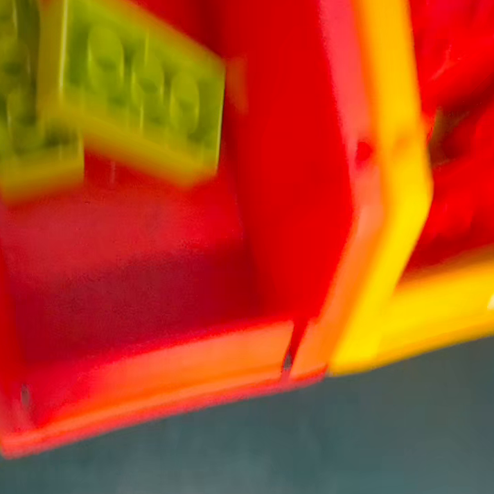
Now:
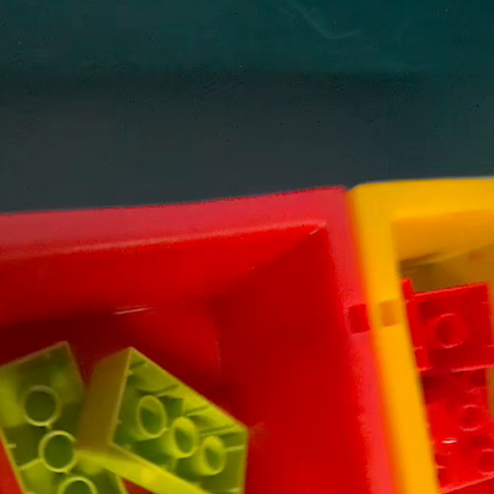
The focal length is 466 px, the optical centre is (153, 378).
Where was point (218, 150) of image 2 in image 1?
out of view
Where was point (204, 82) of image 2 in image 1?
out of view
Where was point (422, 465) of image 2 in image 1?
out of view
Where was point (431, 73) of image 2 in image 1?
out of view
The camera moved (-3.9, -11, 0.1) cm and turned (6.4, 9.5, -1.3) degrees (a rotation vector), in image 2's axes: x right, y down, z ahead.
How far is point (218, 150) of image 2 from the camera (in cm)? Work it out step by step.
Same point in image 1: out of view, so can't triangulate
Depth ≈ 20.7 cm
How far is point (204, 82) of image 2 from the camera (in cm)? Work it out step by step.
Same point in image 1: out of view, so can't triangulate
Depth ≈ 20.6 cm
